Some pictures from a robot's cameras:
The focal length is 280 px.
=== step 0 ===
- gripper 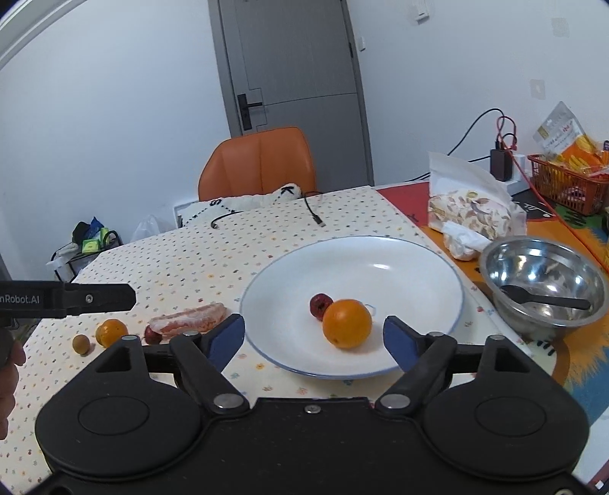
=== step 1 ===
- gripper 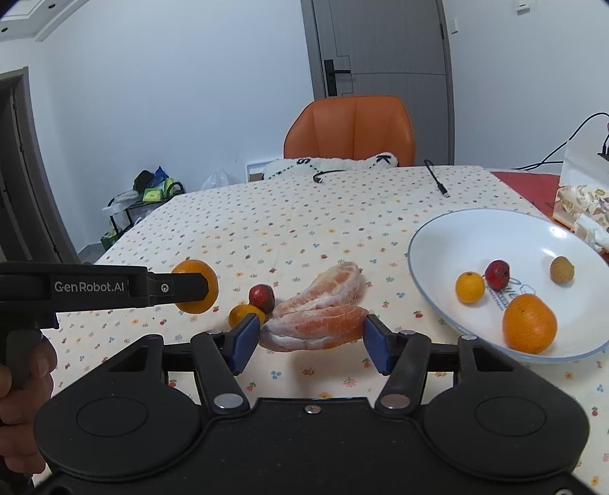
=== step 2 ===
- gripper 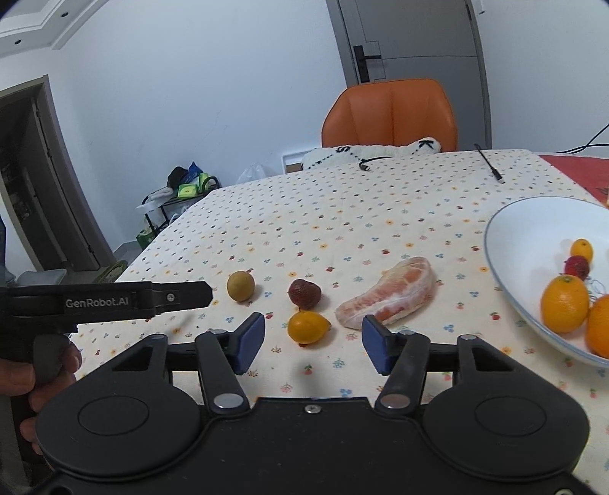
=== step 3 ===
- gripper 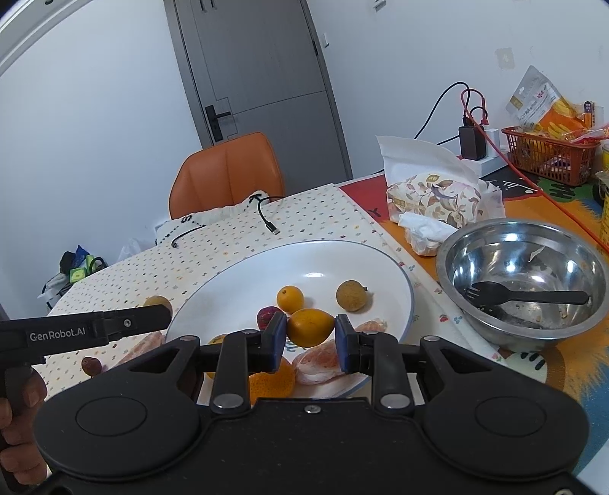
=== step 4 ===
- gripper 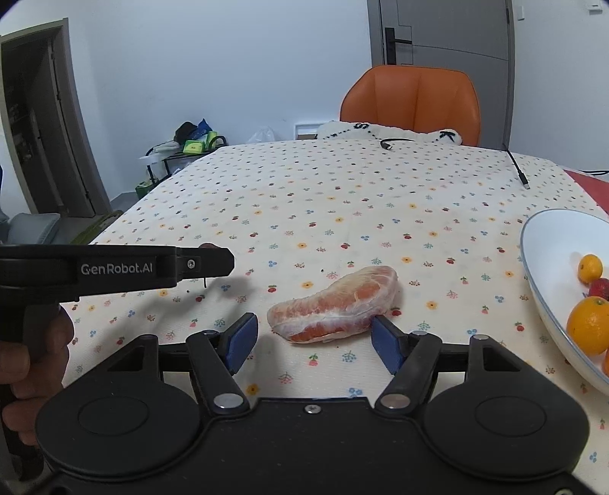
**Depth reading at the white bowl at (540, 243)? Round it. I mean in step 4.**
About 0.2 m.

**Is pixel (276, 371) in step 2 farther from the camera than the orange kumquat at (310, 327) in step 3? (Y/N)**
Y.

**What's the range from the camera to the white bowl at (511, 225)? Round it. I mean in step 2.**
About 0.2 m.

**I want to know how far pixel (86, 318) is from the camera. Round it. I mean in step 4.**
About 0.2 m.

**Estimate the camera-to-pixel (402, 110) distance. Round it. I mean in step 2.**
About 0.8 m.

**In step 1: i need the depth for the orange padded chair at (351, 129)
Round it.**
About 1.0 m.

